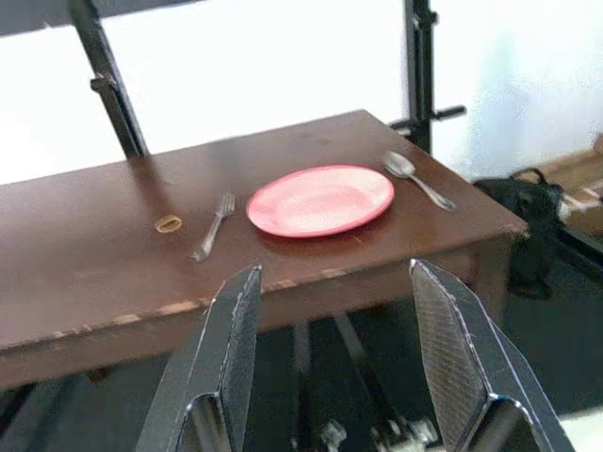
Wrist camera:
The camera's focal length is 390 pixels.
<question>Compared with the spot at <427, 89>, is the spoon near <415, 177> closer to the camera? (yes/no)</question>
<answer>Yes.</answer>
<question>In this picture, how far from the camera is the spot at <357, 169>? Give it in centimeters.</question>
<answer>The camera is 56.6 centimeters from the spot at <357, 169>.</answer>
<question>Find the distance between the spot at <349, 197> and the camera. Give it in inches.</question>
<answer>20.4 inches from the camera.</answer>
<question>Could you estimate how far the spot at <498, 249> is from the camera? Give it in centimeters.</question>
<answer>The spot at <498, 249> sits about 41.8 centimeters away.</answer>
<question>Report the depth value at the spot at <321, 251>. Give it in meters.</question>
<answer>The camera is 0.432 meters from the spot at <321, 251>.</answer>
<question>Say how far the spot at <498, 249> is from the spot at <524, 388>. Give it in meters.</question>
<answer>Around 0.391 meters.</answer>
